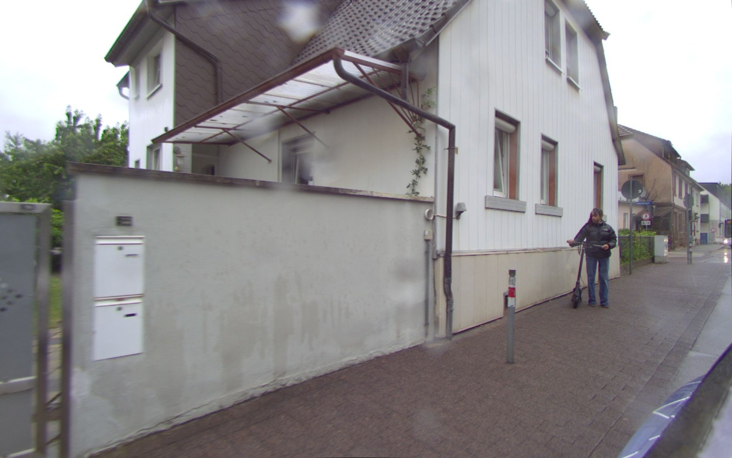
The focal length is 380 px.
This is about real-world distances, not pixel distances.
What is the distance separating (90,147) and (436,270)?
22623 millimetres

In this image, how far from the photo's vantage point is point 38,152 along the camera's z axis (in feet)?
61.8

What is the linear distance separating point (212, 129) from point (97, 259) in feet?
16.6

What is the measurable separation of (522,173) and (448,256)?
258cm

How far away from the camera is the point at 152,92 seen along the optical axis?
2.61 m

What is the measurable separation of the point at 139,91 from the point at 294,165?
4.62 metres

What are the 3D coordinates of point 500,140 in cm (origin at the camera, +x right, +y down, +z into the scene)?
(238, -138, 645)

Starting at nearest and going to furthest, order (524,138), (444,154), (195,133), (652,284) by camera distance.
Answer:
(444,154) → (524,138) → (195,133) → (652,284)

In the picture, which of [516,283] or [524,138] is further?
[524,138]

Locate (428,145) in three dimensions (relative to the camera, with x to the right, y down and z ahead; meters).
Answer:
(0.84, -0.95, 4.74)

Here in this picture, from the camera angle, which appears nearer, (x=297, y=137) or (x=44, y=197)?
(x=297, y=137)

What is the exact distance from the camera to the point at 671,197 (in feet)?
101

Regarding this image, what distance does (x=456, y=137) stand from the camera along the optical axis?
4.92 m

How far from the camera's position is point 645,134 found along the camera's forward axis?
3343 cm

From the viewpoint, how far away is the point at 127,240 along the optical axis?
104 inches

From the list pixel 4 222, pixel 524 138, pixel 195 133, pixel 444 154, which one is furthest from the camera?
pixel 195 133

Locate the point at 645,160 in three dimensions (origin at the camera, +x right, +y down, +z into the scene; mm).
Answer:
(24238, -5262, 32248)

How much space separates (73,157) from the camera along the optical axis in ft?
63.6

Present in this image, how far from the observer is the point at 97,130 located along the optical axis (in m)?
20.6

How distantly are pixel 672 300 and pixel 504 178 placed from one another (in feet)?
14.4

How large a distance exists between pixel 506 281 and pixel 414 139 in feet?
8.45

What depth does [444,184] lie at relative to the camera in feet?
15.6

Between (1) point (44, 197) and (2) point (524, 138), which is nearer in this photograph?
(2) point (524, 138)
